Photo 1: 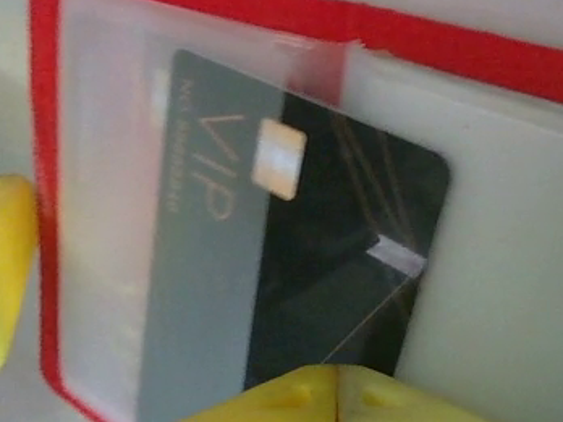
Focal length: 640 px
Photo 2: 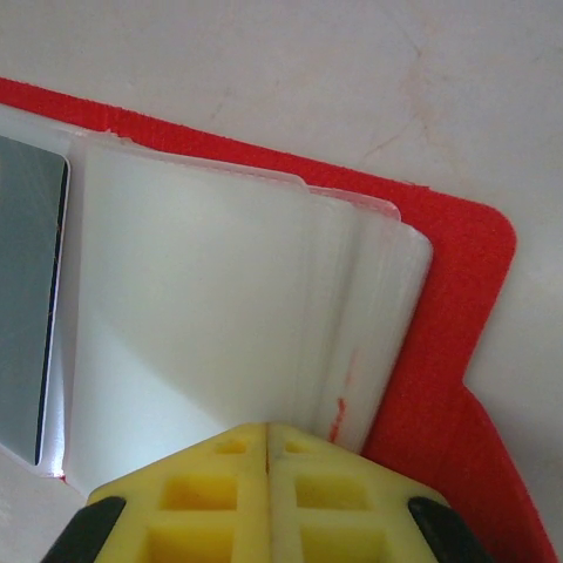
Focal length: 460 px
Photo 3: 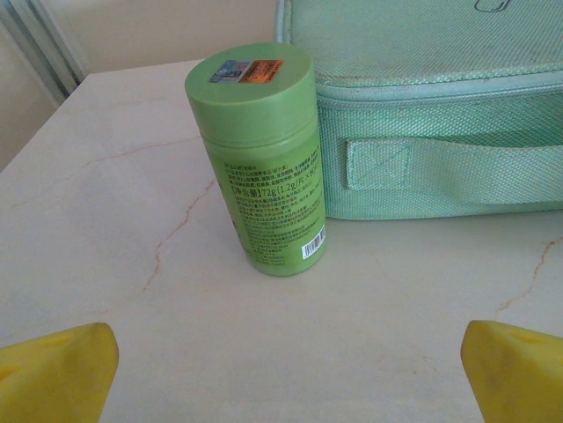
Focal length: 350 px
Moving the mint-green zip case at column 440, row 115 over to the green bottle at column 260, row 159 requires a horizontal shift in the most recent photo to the left.
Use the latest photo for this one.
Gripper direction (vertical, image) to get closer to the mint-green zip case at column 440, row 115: up.
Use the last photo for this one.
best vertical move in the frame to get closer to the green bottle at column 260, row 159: up
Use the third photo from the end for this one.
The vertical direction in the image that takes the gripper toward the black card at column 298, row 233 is up.
